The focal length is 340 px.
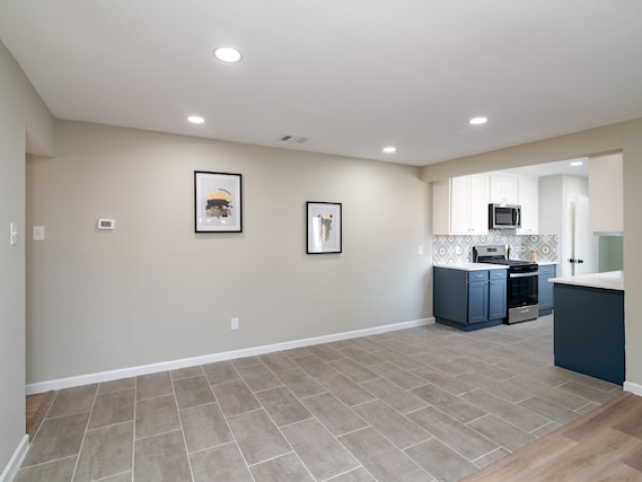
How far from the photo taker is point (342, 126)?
3.32m

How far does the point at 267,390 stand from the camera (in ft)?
10.1

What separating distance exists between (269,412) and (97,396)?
1.52 meters

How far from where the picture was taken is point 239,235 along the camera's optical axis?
3.87 metres

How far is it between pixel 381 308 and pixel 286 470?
309 cm

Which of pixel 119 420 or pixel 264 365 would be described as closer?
pixel 119 420

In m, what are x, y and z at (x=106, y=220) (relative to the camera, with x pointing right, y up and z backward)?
(-2.02, 0.19, -3.24)

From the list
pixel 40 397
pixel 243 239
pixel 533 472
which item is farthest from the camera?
pixel 243 239

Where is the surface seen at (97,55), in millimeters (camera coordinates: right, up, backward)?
(-1314, 1088, -2020)

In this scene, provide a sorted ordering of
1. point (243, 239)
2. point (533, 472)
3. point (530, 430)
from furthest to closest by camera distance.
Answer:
point (243, 239), point (530, 430), point (533, 472)

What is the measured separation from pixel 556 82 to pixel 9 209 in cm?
352

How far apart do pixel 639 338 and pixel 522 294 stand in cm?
252

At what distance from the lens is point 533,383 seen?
320 centimetres

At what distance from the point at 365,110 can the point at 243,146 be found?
1.62m

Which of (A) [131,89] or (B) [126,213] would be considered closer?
(A) [131,89]

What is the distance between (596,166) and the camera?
11.3 feet

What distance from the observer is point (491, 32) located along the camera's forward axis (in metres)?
1.75

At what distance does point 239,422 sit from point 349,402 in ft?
2.90

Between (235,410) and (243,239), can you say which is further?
(243,239)

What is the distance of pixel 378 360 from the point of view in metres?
3.78

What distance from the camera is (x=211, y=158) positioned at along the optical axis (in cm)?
372

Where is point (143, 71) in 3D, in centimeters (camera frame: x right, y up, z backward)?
(-114, 109, -221)

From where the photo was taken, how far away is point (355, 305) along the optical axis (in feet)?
15.3
